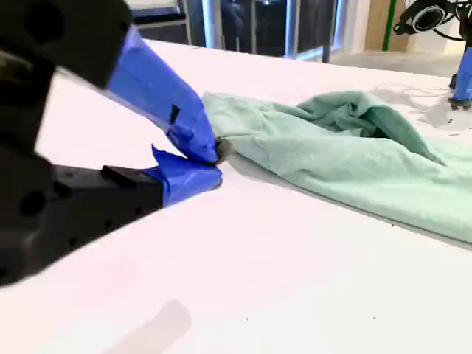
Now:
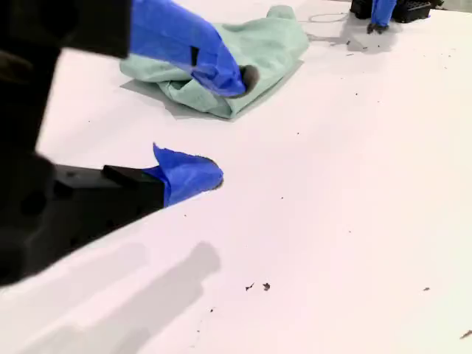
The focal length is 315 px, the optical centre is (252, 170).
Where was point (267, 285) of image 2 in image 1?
out of view
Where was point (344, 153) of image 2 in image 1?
[459, 249]
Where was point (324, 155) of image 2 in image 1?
[432, 248]
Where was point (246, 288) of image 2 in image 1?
out of view
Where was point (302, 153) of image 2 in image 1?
[401, 241]
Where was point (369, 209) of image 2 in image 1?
out of view
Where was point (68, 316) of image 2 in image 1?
out of view
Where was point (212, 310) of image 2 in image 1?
out of view
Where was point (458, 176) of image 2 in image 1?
out of view
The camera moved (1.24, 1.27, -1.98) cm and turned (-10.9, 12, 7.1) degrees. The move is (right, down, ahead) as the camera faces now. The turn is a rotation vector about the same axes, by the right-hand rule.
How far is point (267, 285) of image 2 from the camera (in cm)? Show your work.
Match in image 1: out of view, so can't triangulate
Depth ~ 15.1 cm
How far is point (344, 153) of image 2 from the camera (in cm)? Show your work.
Match in image 1: (459, 249)
Lens distortion: too large to triangulate
Depth ~ 22.8 cm
